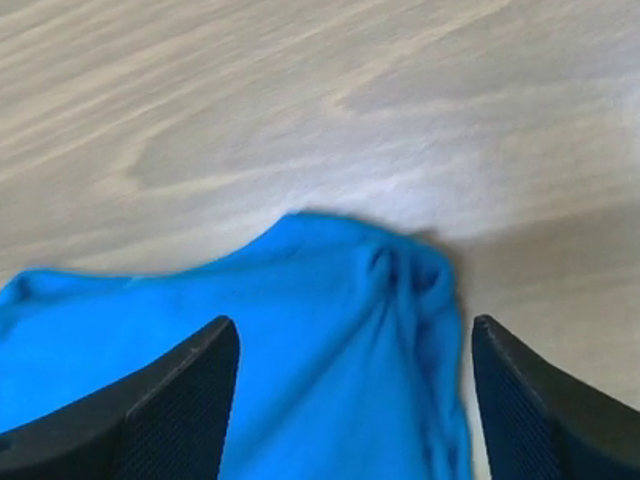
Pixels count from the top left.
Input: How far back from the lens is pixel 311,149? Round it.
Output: 25 centimeters
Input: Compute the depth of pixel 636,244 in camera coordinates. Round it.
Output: 20 centimeters
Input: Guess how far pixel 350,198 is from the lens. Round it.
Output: 24 centimeters
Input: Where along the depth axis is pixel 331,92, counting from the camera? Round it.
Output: 24 centimeters
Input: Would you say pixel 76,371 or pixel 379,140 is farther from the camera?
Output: pixel 76,371
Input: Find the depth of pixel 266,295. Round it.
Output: 26 centimeters
